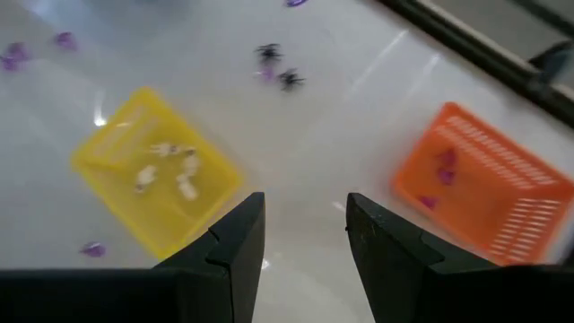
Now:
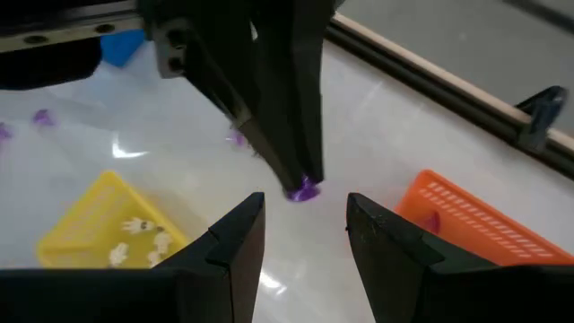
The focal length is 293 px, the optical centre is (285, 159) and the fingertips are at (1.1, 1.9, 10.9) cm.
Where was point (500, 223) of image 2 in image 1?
[513, 154]
